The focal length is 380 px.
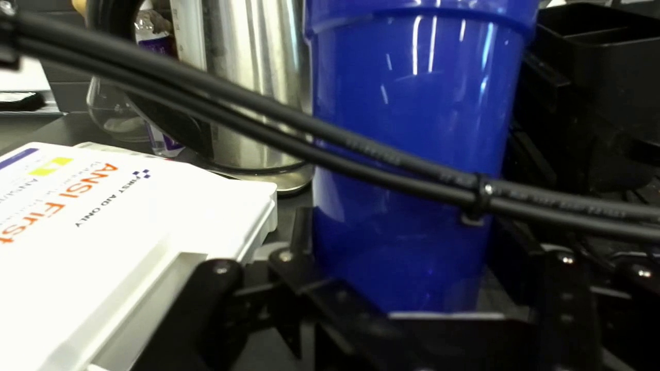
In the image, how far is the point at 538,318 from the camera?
8.7 cm

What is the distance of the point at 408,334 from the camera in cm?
7.8

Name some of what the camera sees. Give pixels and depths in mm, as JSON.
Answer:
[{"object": "tall blue cup", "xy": [412, 97], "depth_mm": 110}, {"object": "steel kettle", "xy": [250, 60], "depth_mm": 333}]

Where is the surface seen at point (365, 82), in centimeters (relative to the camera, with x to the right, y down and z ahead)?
(1.1, -3.1, 11.2)

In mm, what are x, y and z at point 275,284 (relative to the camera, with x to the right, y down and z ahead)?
(-16, 29, 111)

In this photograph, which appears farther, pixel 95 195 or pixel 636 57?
pixel 95 195

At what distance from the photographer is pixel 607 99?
20.9 cm

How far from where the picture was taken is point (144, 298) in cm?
18.7

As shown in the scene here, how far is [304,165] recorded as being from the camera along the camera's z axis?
1.239ft

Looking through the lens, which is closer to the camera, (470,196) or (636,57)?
(470,196)

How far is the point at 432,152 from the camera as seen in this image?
0.375 feet

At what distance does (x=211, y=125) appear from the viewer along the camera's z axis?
0.35 m

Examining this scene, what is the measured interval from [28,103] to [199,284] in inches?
30.79

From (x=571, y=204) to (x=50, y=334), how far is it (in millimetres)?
193

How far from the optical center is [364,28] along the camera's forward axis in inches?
4.24

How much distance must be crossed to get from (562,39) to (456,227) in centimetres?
18.4

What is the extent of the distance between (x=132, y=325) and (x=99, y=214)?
0.252 ft

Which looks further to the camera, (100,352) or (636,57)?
(636,57)
